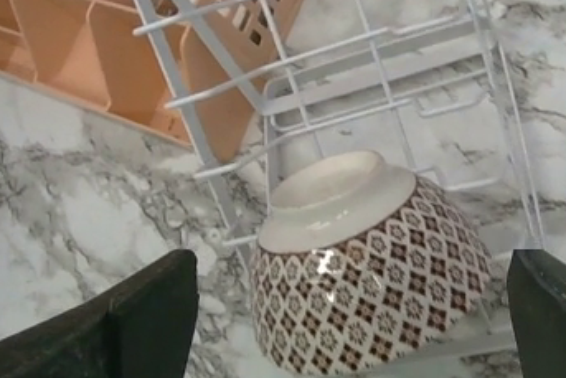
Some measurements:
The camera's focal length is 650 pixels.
the depth move for the dish rack at (x=382, y=85) to reach the brown patterned bowl at (x=370, y=263), relative to the camera, is closer
Centring the brown patterned bowl at (x=370, y=263) horizontally in the photo means moving it to the left.
Side of the dish rack at (x=382, y=85) the gripper is on (as seen in the image): left
